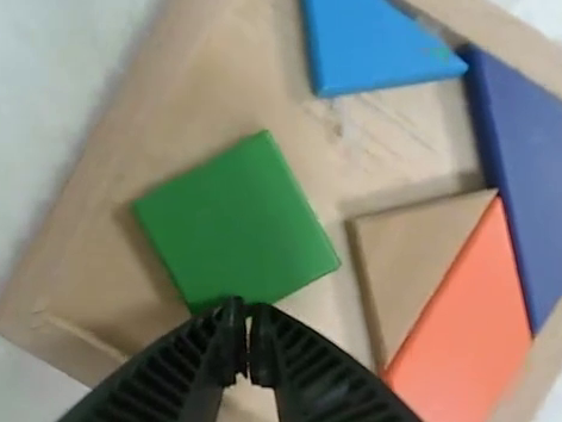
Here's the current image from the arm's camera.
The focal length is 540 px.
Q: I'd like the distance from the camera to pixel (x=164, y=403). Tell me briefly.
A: Roughly 91 mm from the viewpoint.
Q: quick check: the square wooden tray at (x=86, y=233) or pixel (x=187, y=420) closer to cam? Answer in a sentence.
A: I'd say pixel (x=187, y=420).
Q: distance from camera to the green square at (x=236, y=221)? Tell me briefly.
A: Somewhere near 125 mm.
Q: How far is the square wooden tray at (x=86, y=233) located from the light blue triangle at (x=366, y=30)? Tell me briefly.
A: Somewhere around 80 mm.
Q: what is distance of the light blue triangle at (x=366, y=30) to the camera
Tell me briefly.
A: Estimated at 125 mm.
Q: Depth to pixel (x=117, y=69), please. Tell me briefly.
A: Estimated at 129 mm.
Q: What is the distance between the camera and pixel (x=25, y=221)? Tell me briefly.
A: Close to 127 mm.
